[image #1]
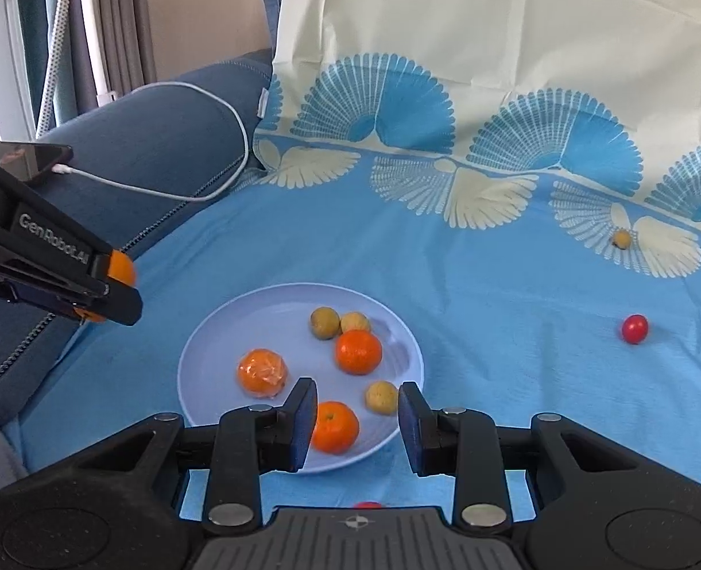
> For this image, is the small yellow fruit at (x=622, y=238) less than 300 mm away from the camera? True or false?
false
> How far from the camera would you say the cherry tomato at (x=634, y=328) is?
The depth is 361 mm.
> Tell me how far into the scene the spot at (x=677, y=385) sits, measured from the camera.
Around 322 mm.
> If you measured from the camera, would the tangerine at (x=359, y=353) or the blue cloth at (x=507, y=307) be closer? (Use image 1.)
The tangerine is nearer.
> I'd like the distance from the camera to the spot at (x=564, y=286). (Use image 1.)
I'd say 438 mm.
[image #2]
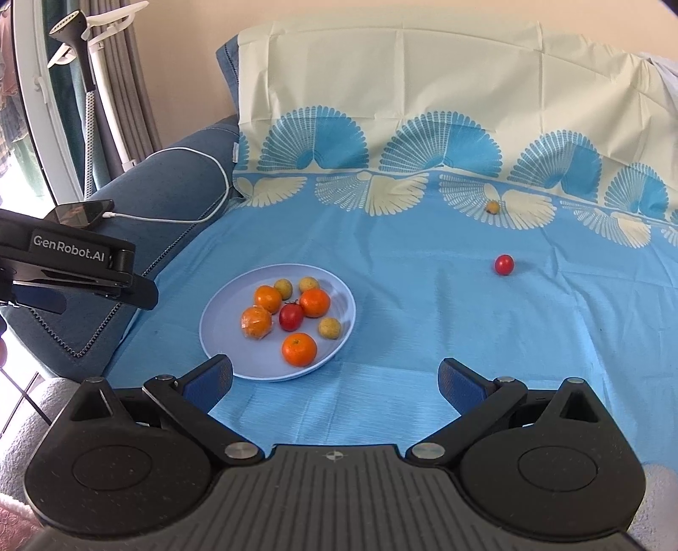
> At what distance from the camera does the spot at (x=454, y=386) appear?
Maybe 115 mm.
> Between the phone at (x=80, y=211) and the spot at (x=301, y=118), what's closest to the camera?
The phone at (x=80, y=211) sits closer.
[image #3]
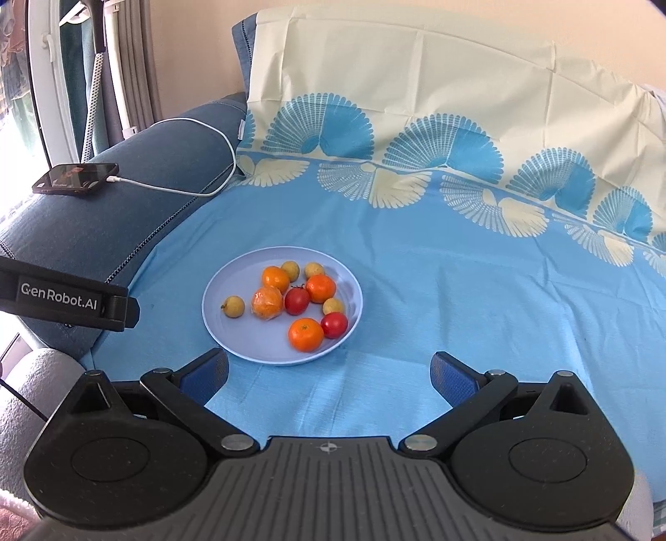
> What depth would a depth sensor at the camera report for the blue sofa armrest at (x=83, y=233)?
The blue sofa armrest at (x=83, y=233) sits about 304 mm away.
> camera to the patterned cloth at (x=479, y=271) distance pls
Around 449 mm.
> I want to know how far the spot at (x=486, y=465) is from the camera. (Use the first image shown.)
I'd say 71 mm.
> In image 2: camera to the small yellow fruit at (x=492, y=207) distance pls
It's roughly 546 mm from the lens.
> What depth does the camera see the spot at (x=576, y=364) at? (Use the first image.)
Its depth is about 353 mm.
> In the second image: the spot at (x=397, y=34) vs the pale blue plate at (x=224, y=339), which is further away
My answer is the spot at (x=397, y=34).
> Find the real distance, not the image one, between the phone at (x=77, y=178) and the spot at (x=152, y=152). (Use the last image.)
It's about 152 mm.
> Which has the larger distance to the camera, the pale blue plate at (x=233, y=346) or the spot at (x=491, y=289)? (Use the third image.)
I think the spot at (x=491, y=289).
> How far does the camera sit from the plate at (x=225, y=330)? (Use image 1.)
Depth: 369 mm.
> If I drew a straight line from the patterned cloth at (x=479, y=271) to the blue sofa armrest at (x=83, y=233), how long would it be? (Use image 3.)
I'd say 567 mm.
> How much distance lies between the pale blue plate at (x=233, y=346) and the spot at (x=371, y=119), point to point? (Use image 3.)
approx 550 mm
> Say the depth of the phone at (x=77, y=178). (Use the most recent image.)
Roughly 318 mm from the viewpoint.
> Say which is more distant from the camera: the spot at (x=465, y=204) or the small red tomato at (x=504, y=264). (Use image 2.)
The spot at (x=465, y=204) sits farther back.
